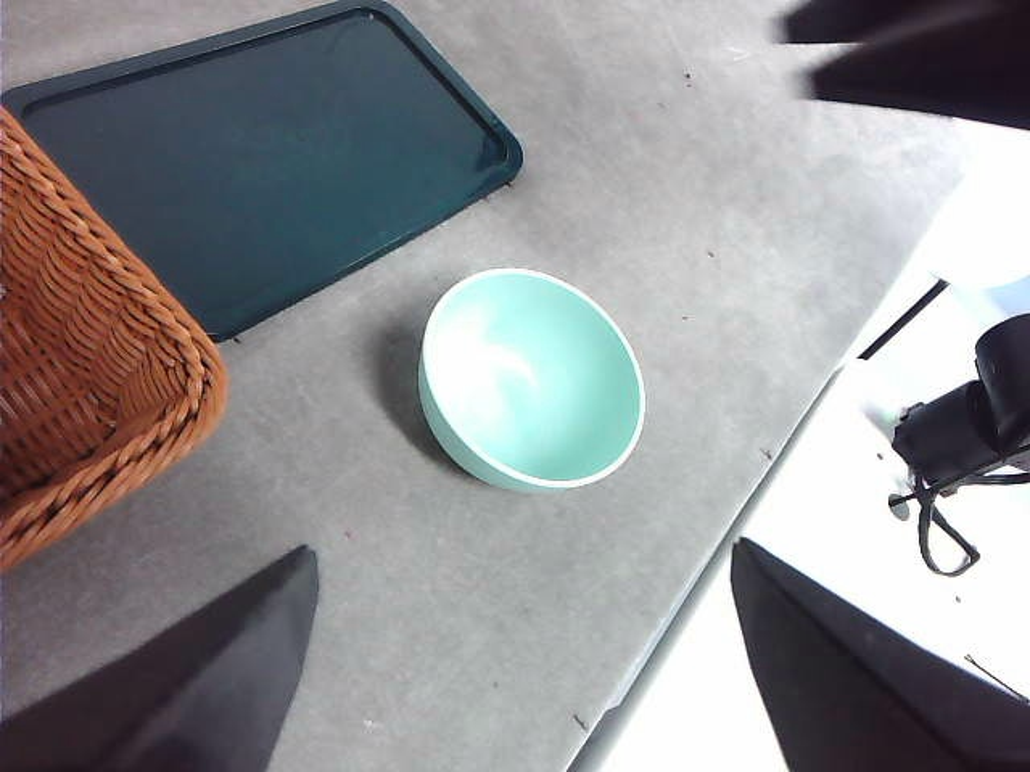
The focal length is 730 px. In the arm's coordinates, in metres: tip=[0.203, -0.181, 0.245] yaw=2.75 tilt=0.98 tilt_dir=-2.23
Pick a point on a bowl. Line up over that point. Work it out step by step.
Bowl: pixel (531, 377)
Going straight down, the gripper lands at: (331, 740)
Error right in the picture: about 0.087 m
Error up in the picture: about 0.195 m
Picture right, in the arm's axes = (cos(yaw), sin(yaw)) = (cos(2.75), sin(2.75)) = (-0.924, 0.382)
Picture up, in the arm's axes = (-sin(yaw), cos(yaw)) = (-0.382, -0.924)
Move = error right * picture right + error up * picture up = 0.087 * (-0.924, 0.382) + 0.195 * (-0.382, -0.924) = (-0.155, -0.147) m
New position = tip + move = (0.203, -0.181) + (-0.155, -0.147) = (0.048, -0.328) m
Distance to move = sqrt((-0.155)^2 + (-0.147)^2) = 0.214 m
Lined up to begin with (within 0.02 m)? 0.214 >= 0.02, so no
